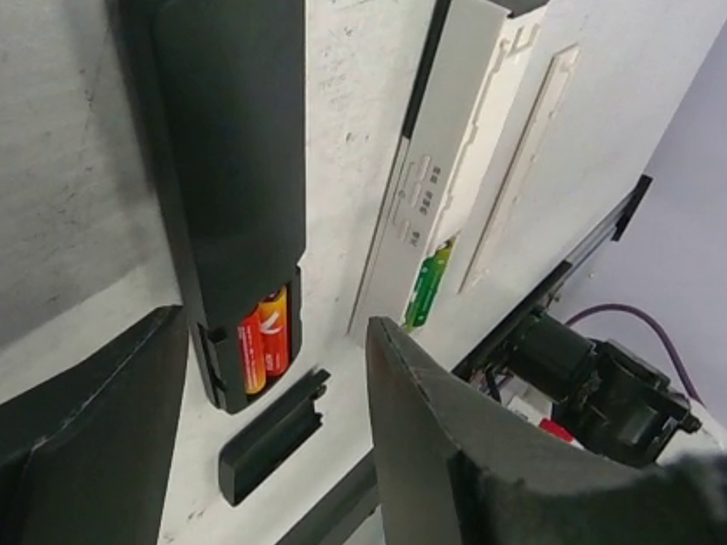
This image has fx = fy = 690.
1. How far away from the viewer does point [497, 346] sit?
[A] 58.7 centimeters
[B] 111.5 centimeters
A
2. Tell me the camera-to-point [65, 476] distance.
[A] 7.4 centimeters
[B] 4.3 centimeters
A
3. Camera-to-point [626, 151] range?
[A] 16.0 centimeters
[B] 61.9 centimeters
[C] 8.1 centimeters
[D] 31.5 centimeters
B
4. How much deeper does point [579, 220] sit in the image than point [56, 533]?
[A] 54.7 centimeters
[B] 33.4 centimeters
A
